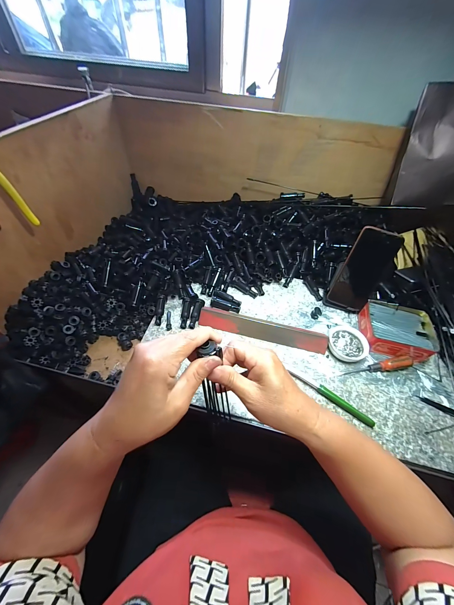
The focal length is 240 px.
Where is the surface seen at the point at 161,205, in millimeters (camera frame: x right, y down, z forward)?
(-208, -309, 752)

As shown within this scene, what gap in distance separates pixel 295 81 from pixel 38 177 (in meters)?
0.626

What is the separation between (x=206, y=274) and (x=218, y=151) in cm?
38.9

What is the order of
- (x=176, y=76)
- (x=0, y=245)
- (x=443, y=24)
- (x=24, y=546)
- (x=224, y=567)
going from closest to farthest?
(x=24, y=546) → (x=224, y=567) → (x=0, y=245) → (x=443, y=24) → (x=176, y=76)

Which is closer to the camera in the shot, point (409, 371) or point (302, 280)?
point (409, 371)

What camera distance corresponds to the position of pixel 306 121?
559 millimetres

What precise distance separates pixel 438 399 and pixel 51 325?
2.419 ft

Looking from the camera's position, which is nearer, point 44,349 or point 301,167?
point 44,349

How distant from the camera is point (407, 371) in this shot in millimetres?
457

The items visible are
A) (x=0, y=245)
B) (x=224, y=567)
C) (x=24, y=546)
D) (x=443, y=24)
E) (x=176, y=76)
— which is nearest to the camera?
(x=24, y=546)

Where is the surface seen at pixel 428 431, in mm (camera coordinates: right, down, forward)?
(335, 215, 392)

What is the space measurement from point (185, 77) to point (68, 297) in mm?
649

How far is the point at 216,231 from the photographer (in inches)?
23.56

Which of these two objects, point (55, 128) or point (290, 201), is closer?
point (55, 128)

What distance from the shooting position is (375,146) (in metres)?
0.573

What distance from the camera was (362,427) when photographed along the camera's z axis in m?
0.392

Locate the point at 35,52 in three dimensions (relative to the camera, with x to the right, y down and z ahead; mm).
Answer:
(-585, -763, 722)

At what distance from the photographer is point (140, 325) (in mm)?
510

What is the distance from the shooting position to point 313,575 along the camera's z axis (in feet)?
0.791

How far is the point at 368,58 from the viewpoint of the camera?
52.0 cm

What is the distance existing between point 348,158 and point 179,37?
0.628 m

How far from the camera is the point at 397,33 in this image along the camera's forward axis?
0.485m
